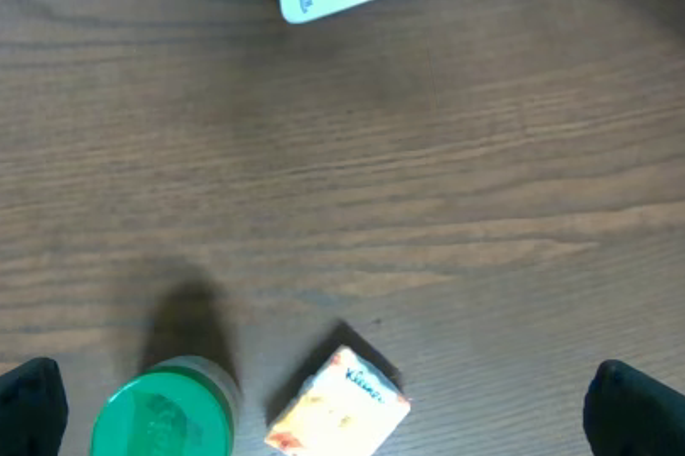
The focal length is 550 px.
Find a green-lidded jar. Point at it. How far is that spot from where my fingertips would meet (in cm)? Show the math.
Where the fingertips would meet: at (316, 392), depth ≈ 9.5 cm
Green-lidded jar: at (168, 417), depth ≈ 25.9 cm
Forward = object depth − fingertip depth = 25.9 − 9.5 = 16.4 cm
Right of the fingertips ≈ -7.1 cm
Down from the fingertips ≈ 7.0 cm
Distance = √(forward² + right² + down²) = √(16.4² + (-7.1)² + 7.0²) = 19.2 cm
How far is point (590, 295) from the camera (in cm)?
37.0
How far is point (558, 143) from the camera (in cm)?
38.8
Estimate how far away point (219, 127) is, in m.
0.373
